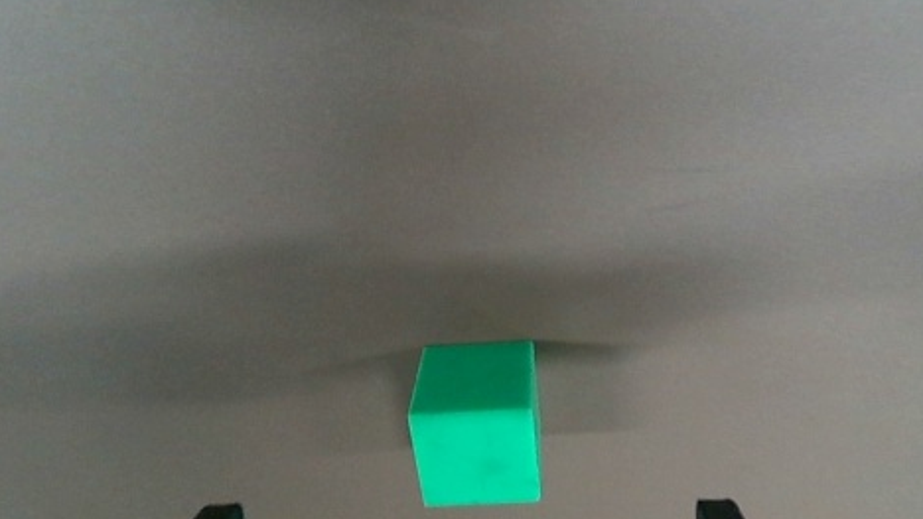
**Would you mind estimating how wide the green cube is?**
Best guess: 0.037 meters.

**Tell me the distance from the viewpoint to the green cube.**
I'd estimate 0.212 meters.

